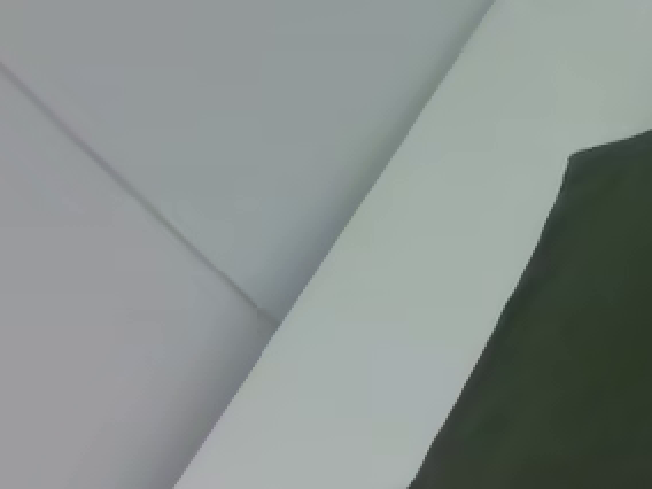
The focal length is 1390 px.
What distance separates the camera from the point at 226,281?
1.019 meters

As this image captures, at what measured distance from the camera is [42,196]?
949 millimetres

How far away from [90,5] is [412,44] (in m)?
0.281

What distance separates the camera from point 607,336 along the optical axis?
0.652 meters

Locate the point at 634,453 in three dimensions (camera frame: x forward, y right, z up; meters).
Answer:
(0.567, 0.126, -0.085)

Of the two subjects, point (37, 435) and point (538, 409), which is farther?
point (37, 435)

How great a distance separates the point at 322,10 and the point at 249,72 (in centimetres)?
8.8

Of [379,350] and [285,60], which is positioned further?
[285,60]

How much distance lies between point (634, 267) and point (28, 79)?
46.2 cm

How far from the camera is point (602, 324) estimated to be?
664 millimetres

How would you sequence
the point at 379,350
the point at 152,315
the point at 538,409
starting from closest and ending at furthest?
the point at 538,409, the point at 379,350, the point at 152,315

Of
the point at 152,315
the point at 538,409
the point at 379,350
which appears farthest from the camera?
the point at 152,315

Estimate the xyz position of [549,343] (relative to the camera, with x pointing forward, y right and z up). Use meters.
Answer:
(0.691, 0.112, -0.049)

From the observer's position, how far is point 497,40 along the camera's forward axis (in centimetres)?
110.4

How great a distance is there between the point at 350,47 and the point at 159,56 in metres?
0.169

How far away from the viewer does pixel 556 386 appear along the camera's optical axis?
2.141 ft

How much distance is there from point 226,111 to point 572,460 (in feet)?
1.670

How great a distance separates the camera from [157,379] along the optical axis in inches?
38.39

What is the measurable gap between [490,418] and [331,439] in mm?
150

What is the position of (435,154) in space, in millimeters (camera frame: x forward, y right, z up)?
(1022, 80, 66)

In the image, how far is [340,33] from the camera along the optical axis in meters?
1.097

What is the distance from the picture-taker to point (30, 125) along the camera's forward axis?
0.950m

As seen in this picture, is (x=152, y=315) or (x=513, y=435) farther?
(x=152, y=315)
